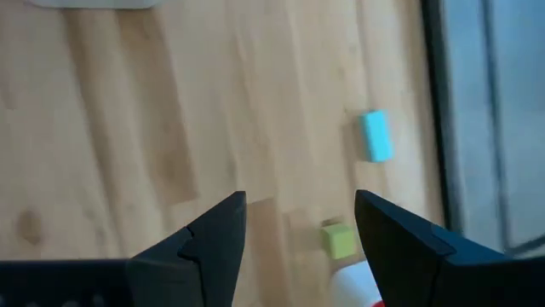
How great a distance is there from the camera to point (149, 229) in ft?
0.951

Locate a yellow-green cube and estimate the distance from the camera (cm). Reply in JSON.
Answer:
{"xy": [338, 240], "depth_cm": 33.1}

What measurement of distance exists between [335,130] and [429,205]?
19.3 cm

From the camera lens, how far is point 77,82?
0.261 m

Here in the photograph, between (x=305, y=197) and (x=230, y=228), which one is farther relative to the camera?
(x=305, y=197)

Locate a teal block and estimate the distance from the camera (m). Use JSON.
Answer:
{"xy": [374, 135], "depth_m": 0.344}

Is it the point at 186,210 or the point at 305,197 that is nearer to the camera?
the point at 186,210

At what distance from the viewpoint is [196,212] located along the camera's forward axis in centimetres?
30.3

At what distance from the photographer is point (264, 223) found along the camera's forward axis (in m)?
0.329

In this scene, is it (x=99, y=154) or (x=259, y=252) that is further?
(x=259, y=252)

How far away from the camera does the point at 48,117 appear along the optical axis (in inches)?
10.07

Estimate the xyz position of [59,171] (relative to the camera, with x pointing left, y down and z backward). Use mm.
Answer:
(209, 17, -261)

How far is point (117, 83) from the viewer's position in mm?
271

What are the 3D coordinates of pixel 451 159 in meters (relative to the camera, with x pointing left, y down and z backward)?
(-0.251, 0.008, -0.397)

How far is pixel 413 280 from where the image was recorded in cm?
6.8

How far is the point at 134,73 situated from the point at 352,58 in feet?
0.824

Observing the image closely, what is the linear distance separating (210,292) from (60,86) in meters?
0.284

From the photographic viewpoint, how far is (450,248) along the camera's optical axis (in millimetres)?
61

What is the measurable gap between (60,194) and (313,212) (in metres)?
0.270
